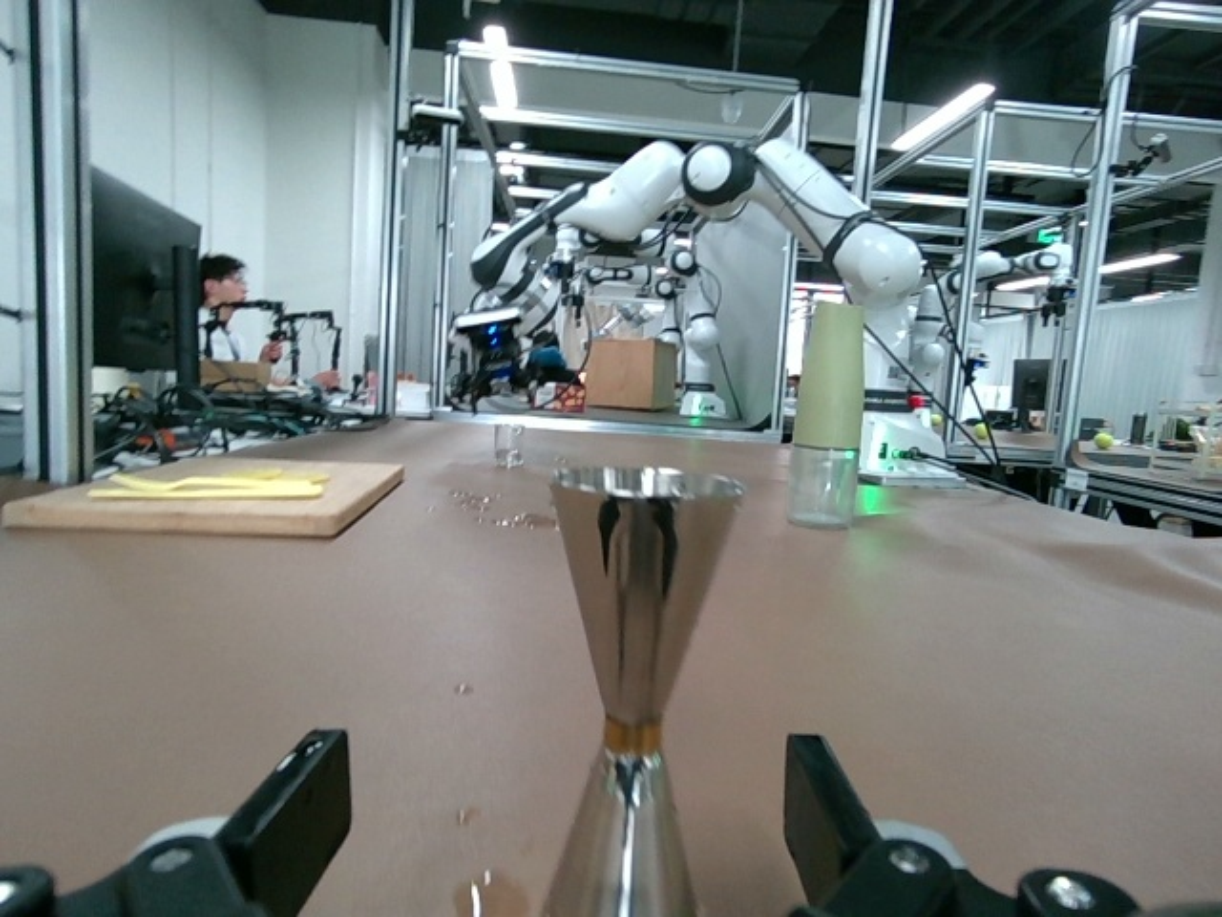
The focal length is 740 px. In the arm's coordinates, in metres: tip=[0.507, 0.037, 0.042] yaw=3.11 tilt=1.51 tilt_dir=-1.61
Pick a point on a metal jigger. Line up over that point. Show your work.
Metal jigger: at (642, 530)
Going straight down, the gripper lands at: (570, 746)
Error right in the image ≈ 0.013 m
Error up in the image ≈ 0.000 m
Image right, in the arm's axes = (cos(yaw), sin(yaw)) = (cos(3.11), sin(3.11)) = (-1.000, 0.032)
Image up, in the arm's axes = (-sin(yaw), cos(yaw)) = (-0.032, -1.000)
Move = error right × image right + error up × image up = 0.013 × (-1.000, 0.032) + 0.000 × (-0.032, -1.000) = (-0.013, 0.000) m
Goal = tip + move = (0.507, 0.037) + (-0.013, 0.000) = (0.494, 0.037) m
Length of the move = √((-0.013)² + 0.000²) = 0.013 m
Lined up to begin with (within 0.02 m)? 0.013 < 0.02, so yes
